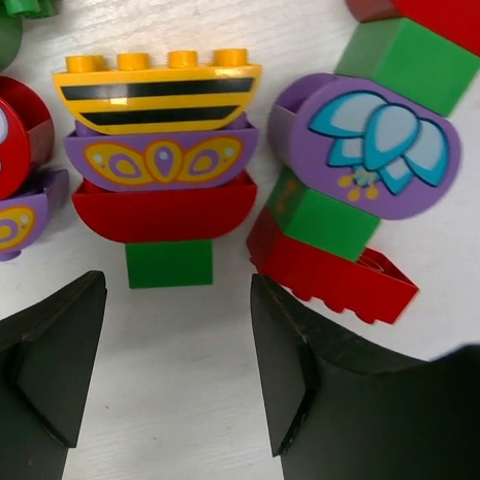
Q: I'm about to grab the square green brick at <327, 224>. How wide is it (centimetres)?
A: 2.0 cm.
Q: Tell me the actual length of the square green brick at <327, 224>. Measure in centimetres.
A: 4.3 cm.
